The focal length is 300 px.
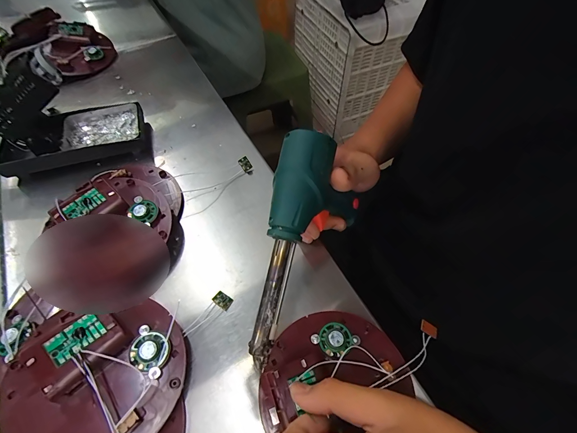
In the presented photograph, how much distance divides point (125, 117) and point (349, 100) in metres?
0.862

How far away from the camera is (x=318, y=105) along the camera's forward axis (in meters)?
1.227

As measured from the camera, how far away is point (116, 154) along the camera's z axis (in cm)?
37.3

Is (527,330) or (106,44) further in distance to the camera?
(106,44)

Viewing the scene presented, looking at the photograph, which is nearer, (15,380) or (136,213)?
(15,380)

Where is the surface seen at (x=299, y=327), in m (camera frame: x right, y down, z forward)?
(0.009, 0.099, 0.266)

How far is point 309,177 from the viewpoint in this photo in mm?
220

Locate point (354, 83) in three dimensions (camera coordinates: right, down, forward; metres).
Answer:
(0.230, -0.460, 1.028)

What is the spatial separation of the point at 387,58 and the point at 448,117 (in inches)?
31.51

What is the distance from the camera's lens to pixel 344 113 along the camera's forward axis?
1.121 meters

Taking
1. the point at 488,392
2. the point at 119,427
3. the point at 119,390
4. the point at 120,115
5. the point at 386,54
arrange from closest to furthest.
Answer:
the point at 119,427, the point at 119,390, the point at 488,392, the point at 120,115, the point at 386,54

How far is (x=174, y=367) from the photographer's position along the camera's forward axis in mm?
238

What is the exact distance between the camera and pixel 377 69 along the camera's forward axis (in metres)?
1.026

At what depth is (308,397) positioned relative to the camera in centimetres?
19.7

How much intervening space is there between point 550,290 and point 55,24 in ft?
2.475

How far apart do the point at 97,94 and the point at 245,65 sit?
1.526 ft

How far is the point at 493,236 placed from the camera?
1.108ft

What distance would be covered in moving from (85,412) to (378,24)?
3.521 feet

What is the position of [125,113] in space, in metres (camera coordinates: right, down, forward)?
(-0.219, -0.138, 0.399)

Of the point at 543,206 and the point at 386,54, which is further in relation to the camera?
the point at 386,54

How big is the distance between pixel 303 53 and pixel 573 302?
1.213 metres

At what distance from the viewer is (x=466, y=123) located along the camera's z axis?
34.3 cm

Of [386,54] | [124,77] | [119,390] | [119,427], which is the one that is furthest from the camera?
[386,54]
